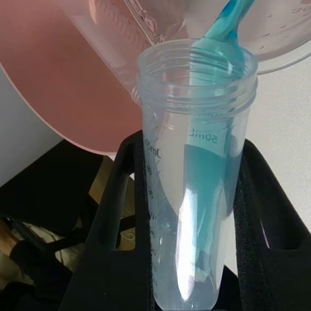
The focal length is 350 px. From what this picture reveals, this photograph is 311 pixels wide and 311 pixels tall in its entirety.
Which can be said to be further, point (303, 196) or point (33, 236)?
point (33, 236)

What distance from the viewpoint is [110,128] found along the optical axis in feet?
0.810

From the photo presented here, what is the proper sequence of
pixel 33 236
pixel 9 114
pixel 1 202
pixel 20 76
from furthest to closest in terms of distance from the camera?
pixel 33 236
pixel 1 202
pixel 9 114
pixel 20 76

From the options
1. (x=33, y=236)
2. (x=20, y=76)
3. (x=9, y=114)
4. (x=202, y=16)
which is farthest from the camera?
(x=33, y=236)

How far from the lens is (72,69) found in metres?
0.270

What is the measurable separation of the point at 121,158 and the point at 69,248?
1030 mm

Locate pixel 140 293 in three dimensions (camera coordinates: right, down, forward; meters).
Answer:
(-0.003, 0.028, 0.071)

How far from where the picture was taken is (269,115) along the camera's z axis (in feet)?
0.769

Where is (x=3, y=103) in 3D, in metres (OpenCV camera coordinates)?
(-0.205, -0.070, 0.467)

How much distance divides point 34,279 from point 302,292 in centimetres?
106.4

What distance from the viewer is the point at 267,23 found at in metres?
0.200

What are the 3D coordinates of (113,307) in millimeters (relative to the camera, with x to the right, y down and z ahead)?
(-8, 30, 68)

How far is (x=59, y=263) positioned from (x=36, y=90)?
87.5 centimetres

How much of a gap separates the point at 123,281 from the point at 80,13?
19.7cm

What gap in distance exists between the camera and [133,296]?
7.0 centimetres

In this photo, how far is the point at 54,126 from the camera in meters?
0.256

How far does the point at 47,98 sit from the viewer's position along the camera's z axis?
0.857 feet

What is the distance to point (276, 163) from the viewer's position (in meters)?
0.255

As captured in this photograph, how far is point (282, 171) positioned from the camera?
0.842 ft

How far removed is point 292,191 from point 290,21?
0.126m

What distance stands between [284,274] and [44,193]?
1.002 m

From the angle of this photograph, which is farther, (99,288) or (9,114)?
(9,114)
